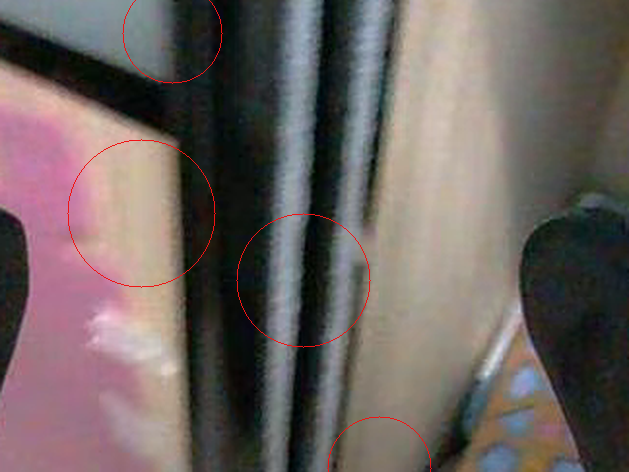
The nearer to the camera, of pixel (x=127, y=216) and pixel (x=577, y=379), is pixel (x=577, y=379).
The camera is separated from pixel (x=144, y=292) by 26 centimeters.
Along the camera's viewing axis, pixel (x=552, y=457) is 52 centimeters out.
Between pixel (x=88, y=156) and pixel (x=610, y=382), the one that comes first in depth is pixel (x=610, y=382).
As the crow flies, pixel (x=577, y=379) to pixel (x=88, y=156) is 18 centimeters.
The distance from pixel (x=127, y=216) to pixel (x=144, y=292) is 3 centimeters.
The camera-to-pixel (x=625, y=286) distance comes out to 8 centimeters.
